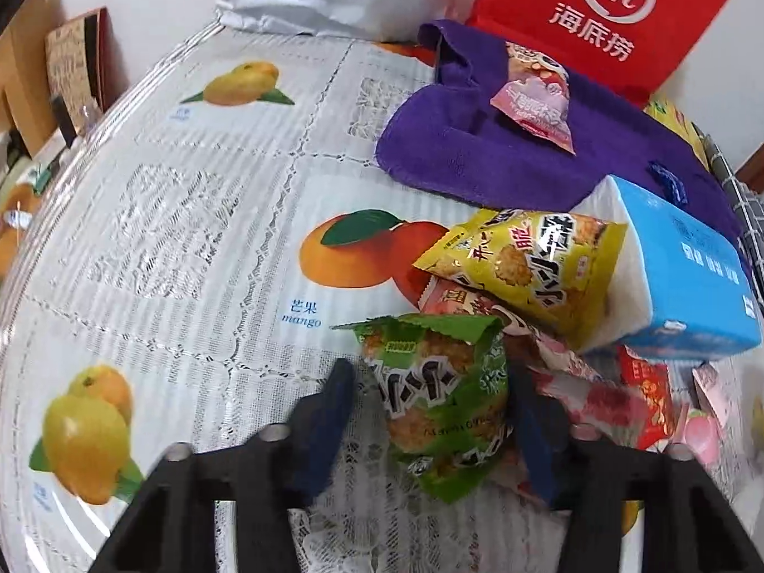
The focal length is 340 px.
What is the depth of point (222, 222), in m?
0.142
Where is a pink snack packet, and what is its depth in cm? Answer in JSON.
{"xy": [534, 97], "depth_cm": 22.3}
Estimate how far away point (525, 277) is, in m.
0.141
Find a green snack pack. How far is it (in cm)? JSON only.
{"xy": [439, 368], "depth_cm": 9.2}
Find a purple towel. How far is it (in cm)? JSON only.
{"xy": [448, 142], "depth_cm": 16.4}
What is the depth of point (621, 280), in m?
0.142
